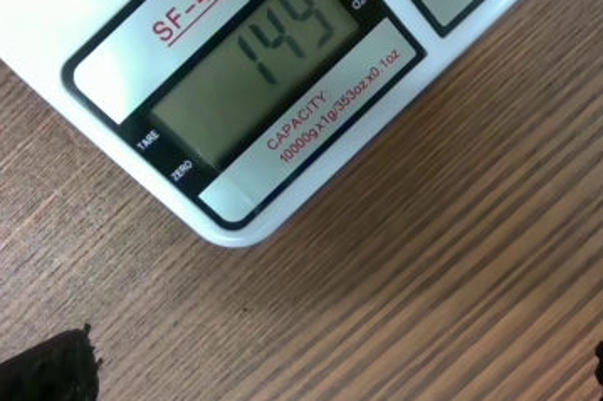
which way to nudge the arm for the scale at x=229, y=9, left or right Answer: left
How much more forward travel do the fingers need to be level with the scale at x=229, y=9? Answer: 5.8 centimetres
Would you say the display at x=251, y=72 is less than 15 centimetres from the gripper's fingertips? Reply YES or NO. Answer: YES
